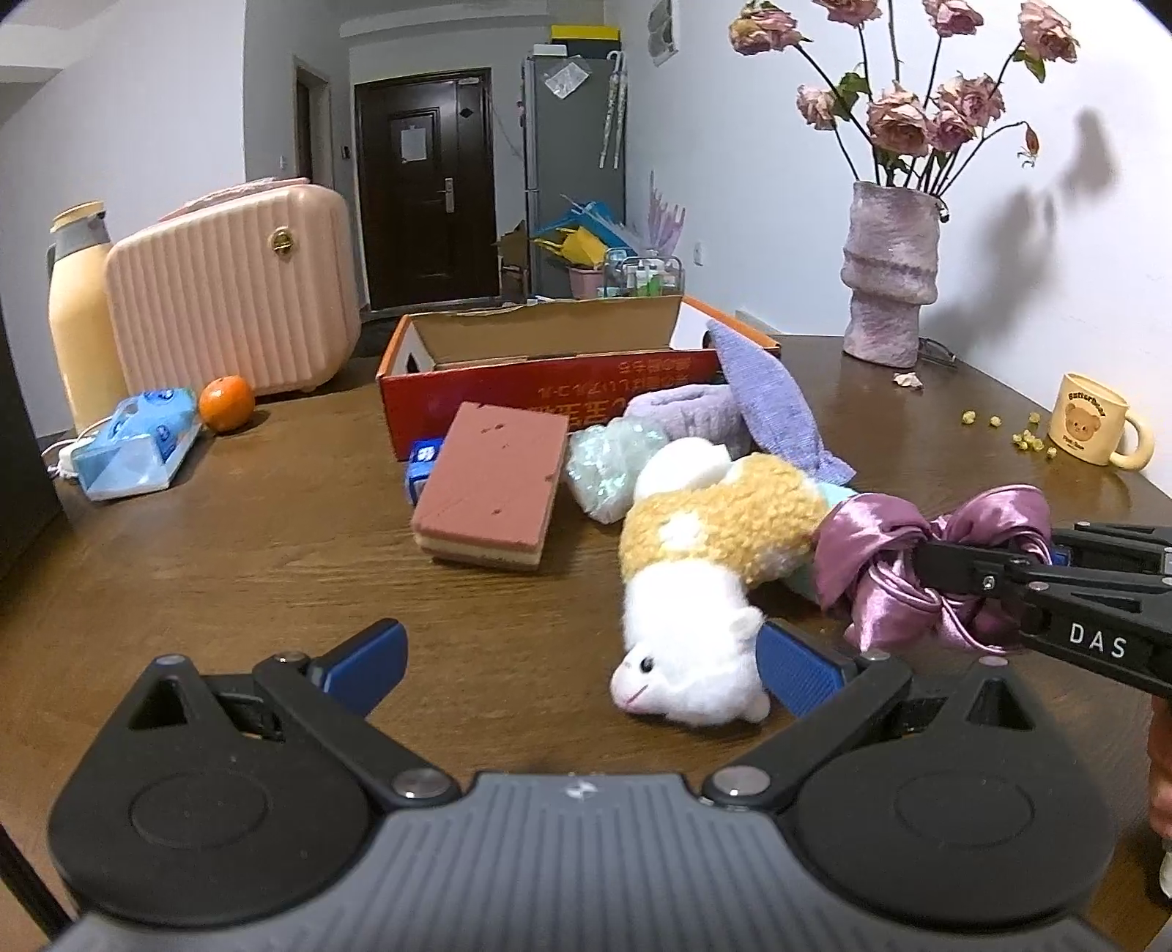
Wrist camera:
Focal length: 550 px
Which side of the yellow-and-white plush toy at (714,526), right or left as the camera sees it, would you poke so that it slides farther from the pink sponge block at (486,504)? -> left
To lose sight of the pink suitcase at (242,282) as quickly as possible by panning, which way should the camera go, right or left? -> right
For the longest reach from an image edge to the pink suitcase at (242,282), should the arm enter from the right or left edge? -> right
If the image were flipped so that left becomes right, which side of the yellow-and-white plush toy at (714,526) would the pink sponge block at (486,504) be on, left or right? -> right
